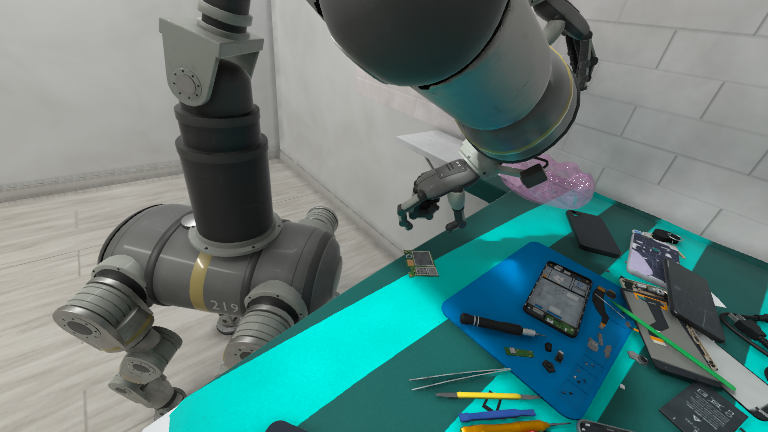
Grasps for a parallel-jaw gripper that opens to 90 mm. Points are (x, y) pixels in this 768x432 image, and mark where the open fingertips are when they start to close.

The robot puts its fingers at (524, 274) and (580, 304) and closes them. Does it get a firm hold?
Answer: No

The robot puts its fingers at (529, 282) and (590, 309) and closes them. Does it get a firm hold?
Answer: Yes

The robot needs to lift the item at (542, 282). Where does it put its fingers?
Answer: [[529, 281], [590, 312]]

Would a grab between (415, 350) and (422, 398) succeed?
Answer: No

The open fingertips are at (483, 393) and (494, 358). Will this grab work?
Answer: No

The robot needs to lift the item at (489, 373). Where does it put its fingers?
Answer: [[456, 365], [467, 392]]

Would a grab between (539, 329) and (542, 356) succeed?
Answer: No

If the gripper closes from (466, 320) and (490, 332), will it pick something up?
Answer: No

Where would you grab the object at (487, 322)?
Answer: [[491, 344], [504, 317]]

